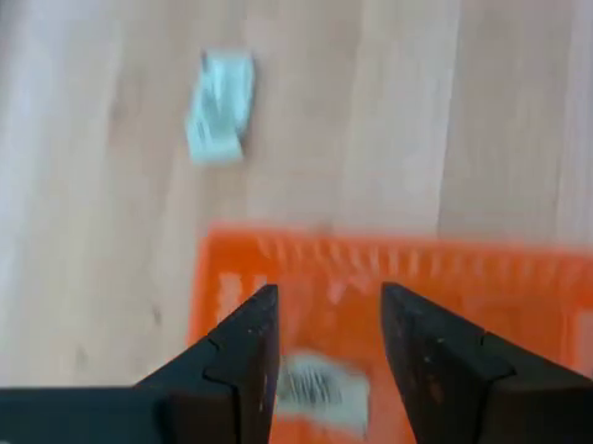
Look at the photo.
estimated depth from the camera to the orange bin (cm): 15
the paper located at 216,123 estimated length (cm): 6
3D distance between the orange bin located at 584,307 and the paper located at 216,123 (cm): 18
